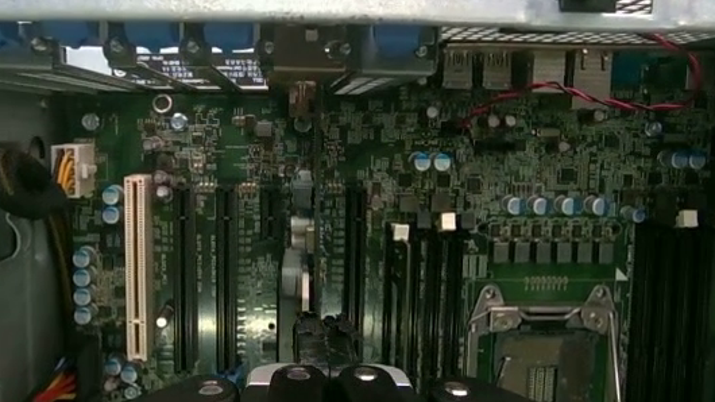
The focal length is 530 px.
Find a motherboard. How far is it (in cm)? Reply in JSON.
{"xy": [455, 212], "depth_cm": 25.5}
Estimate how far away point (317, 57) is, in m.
0.14
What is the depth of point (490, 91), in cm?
24.9
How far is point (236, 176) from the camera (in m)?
0.25
